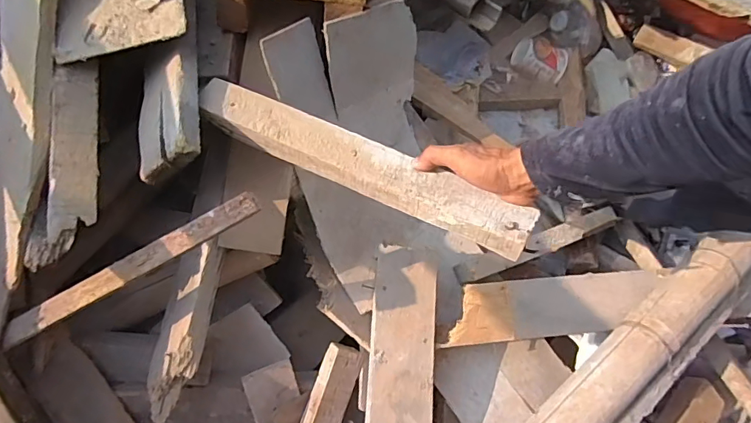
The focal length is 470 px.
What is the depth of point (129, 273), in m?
0.55
